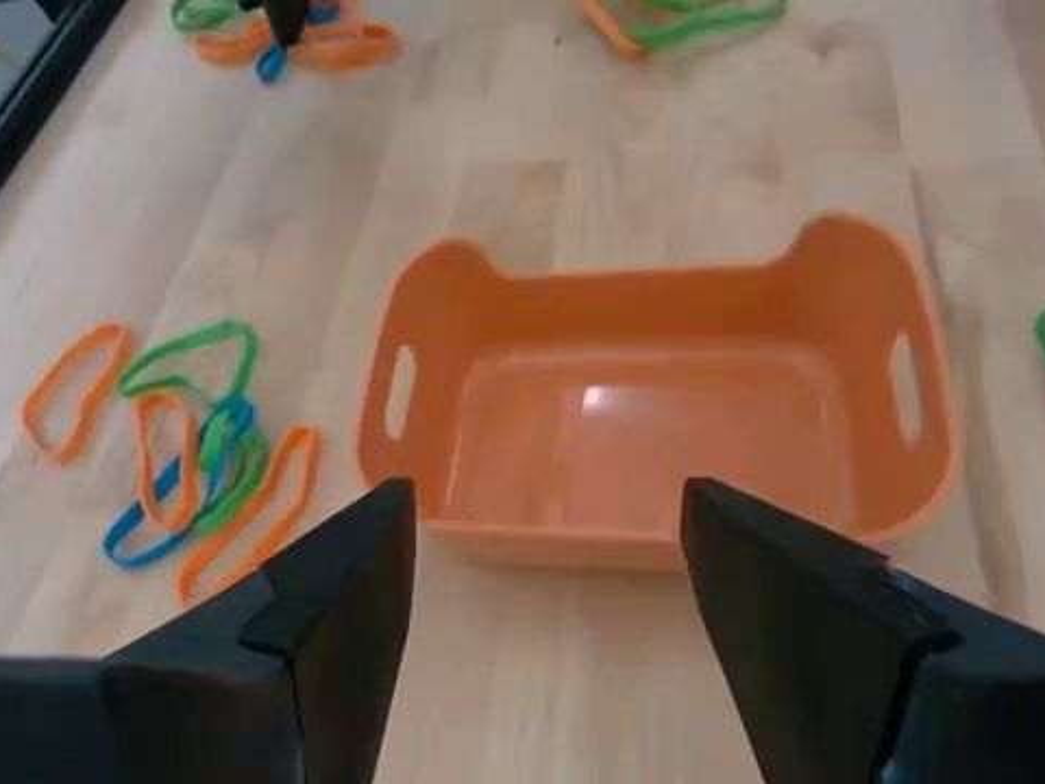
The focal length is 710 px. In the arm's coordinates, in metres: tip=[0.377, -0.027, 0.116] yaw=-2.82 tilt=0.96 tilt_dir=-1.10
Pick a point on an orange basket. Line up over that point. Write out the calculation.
Orange basket: pixel (612, 382)
Where the gripper would land: (603, 688)
Gap right in the picture ≈ 0.013 m
Gap up in the picture ≈ 0.103 m
Picture right, in the arm's axes = (cos(yaw), sin(yaw)) = (cos(-2.82), sin(-2.82)) = (-0.949, -0.316)
Picture up, in the arm's axes = (-sin(yaw), cos(yaw)) = (0.316, -0.949)
Move = gap right · picture right + gap up · picture up = 0.013 · (-0.949, -0.316) + 0.103 · (0.316, -0.949) = (0.020, -0.102) m
New position = tip + move = (0.377, -0.027) + (0.020, -0.102) = (0.397, -0.129) m
Distance to move = √(0.020² + (-0.102)²) = 0.104 m
Lined up already (within 0.02 m)? 0.104 ≥ 0.02, so no
